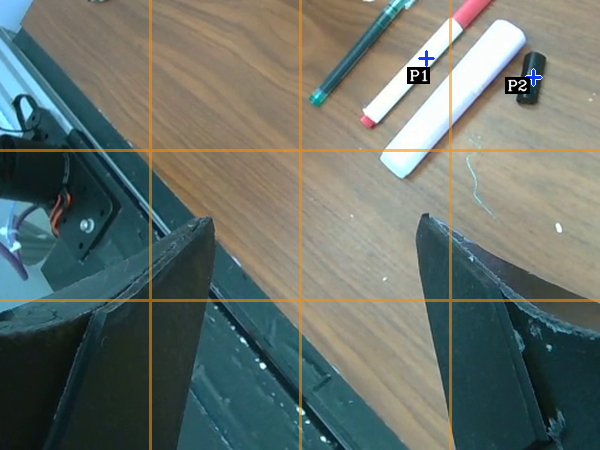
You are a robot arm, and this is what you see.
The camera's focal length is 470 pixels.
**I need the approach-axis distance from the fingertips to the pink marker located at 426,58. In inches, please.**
about 7 in

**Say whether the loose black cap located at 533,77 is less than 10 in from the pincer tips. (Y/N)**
Y

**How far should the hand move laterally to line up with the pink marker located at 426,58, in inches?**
right by 3 in

